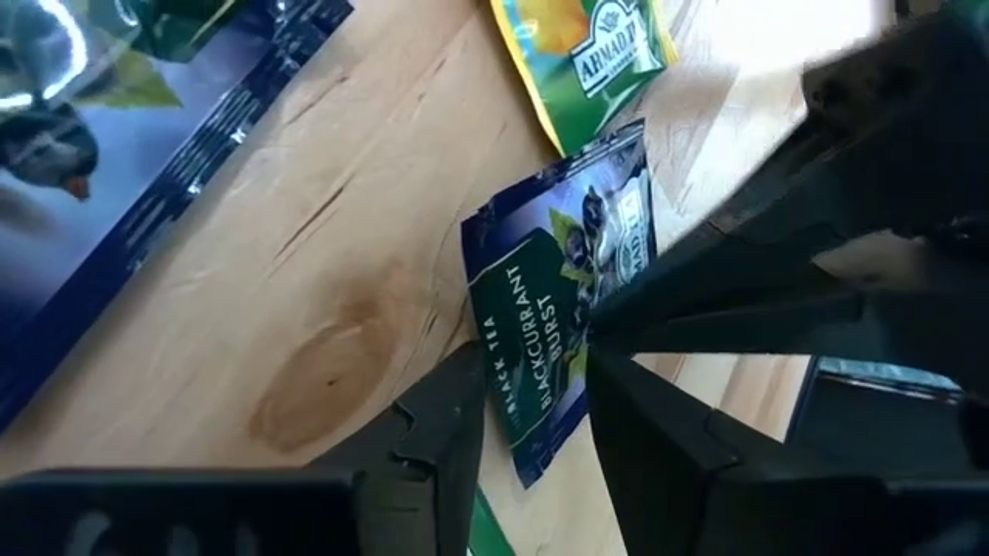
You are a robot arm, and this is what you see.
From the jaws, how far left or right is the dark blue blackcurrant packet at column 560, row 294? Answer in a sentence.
In the left-right direction, the dark blue blackcurrant packet at column 560, row 294 is displaced from the claw by 0.004 metres to the right.
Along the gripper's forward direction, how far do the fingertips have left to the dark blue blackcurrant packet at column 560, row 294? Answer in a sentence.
Only counting the approach direction, the dark blue blackcurrant packet at column 560, row 294 is forward of the fingertip plane by 0.007 metres.
